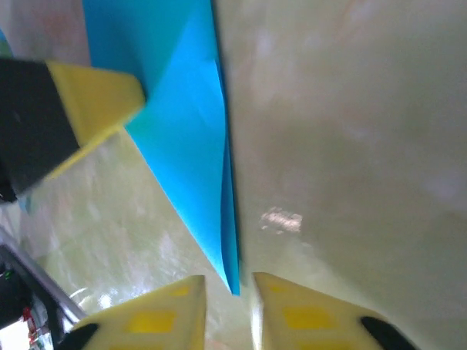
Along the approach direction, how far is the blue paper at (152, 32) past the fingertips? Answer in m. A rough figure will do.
around 0.08 m
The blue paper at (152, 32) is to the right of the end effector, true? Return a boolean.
false
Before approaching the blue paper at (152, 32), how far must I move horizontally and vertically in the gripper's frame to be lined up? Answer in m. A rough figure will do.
left: 0.03 m, up: 0.07 m
